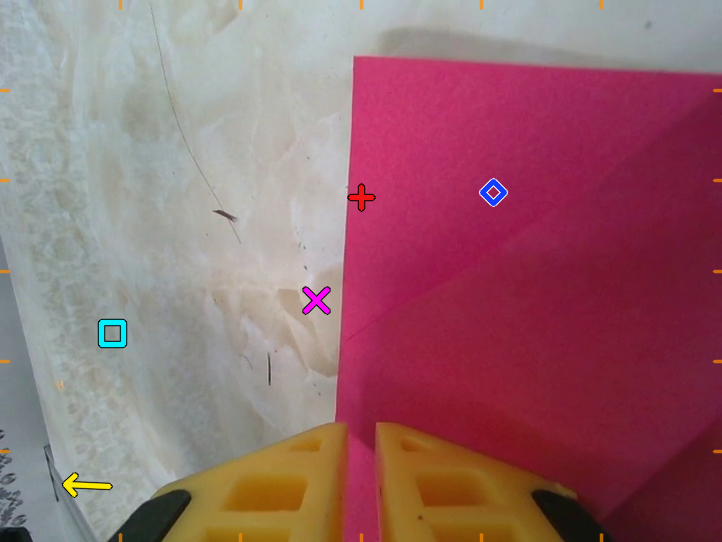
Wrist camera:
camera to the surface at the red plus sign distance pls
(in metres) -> 0.082
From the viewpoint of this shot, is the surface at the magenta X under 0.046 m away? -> No
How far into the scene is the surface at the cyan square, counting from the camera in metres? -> 0.222
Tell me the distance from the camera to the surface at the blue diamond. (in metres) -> 0.064
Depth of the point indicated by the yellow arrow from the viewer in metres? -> 0.452
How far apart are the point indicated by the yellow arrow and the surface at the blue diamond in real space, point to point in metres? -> 0.554
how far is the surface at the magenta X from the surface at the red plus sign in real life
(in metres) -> 0.029
